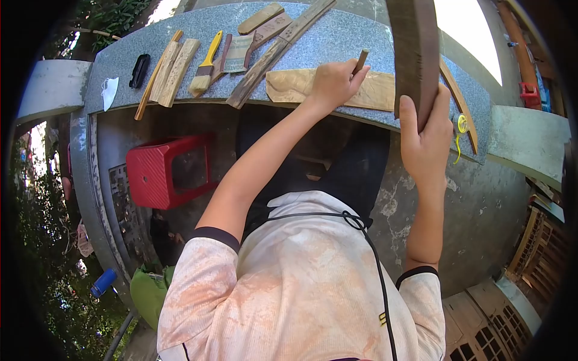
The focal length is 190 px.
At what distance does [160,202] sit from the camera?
658mm

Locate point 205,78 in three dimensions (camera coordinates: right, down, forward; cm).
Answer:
(-20.1, -24.8, 33.7)

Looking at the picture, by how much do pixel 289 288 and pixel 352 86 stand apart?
37.5 cm

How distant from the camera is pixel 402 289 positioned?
0.939 ft

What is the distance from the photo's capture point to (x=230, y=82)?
380 millimetres

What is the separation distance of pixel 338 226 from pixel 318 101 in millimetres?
274

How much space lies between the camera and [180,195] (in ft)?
2.390

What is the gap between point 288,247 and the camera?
1.106ft

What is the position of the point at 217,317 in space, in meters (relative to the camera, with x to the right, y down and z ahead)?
(-0.090, 0.157, 0.167)

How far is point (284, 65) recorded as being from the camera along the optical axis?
0.370 meters

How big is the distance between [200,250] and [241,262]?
0.187 meters

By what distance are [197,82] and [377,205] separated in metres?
1.249

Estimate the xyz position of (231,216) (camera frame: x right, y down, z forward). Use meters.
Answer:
(-0.102, 0.051, 0.294)

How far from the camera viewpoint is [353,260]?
0.313 meters

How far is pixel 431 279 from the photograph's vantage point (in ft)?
0.843

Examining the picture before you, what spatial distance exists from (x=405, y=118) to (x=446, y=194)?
171.8 centimetres

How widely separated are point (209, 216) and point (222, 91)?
299mm

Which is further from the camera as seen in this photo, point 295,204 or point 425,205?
point 295,204

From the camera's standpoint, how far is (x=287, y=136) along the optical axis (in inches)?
12.97

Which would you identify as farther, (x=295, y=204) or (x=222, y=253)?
(x=295, y=204)
